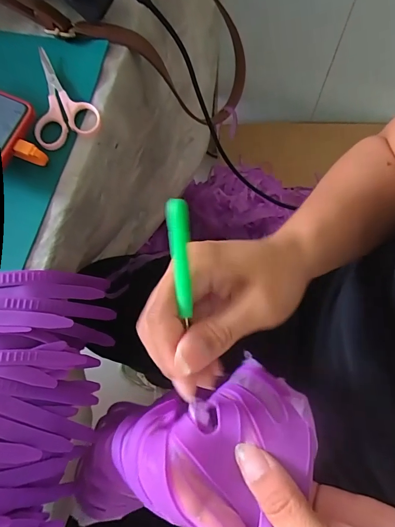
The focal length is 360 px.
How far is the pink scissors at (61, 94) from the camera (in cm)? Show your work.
Opposite edges: (38, 52), (100, 121)
Actual span parallel to the image plane ≈ 8.6 cm
Span in the image = √((100 − 38)² + (121 − 52)²) = 93 px
Depth = focal length × actual span / span in the image = 360 × 8.6 / 93 = 33.3 cm
